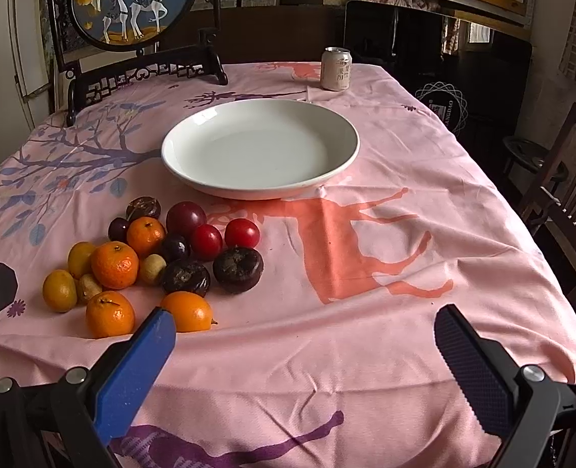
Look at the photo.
Ranking the point at (x=421, y=1) and the point at (x=329, y=328) by distance from the camera, which comes out farther?
point at (x=421, y=1)
Am I right that the point at (x=480, y=103) is closer to the camera than the point at (x=272, y=397), or not? Write 1 for yes and 0 for no.
0
Depth of the point at (x=283, y=58) from the viewer, in millimeters? Just the number.
1203
Would the point at (x=506, y=252) be more than 200 millimetres from the camera in this shot? Write 1 for yes and 0 for no.
1
How far away does the point at (x=232, y=190) sit from the point where this was shot, in millimeters? Just the number.
297
